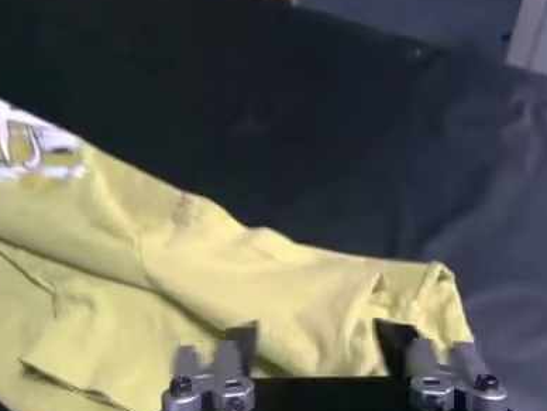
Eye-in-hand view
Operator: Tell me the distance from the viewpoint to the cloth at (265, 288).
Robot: Close to 29.2 centimeters.
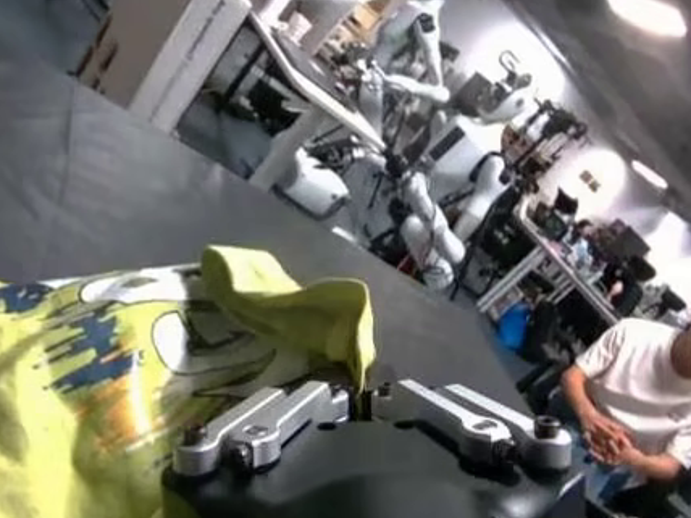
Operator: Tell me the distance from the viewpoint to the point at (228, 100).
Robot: Close to 332.5 centimeters.
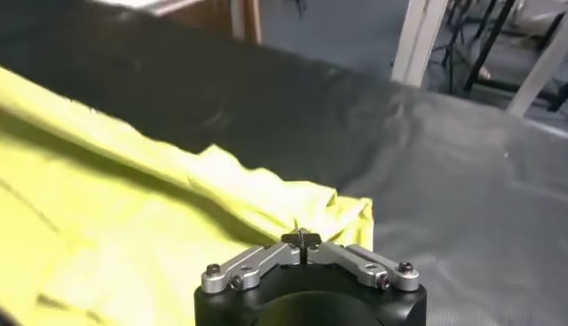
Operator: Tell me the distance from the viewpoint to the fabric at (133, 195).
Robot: Close to 31.1 centimeters.
